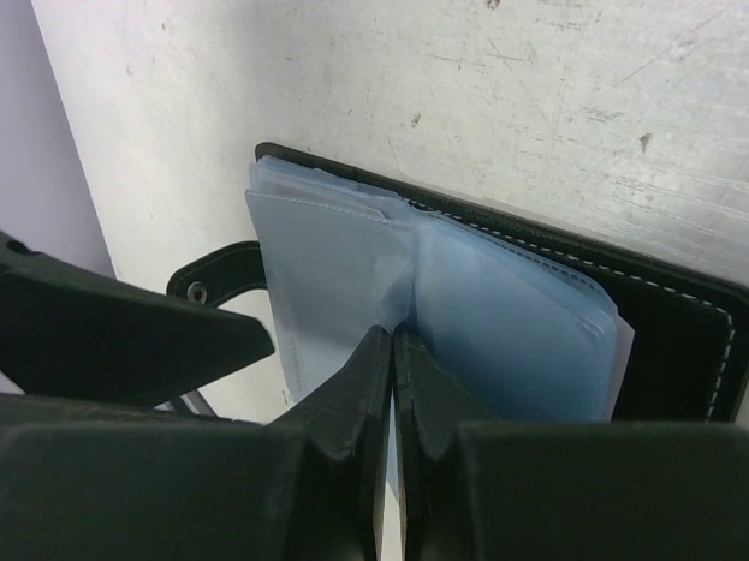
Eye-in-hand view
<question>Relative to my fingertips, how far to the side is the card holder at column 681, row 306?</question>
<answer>Right 4.9 cm</answer>
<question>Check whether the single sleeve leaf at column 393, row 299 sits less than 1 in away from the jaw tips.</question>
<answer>Yes</answer>
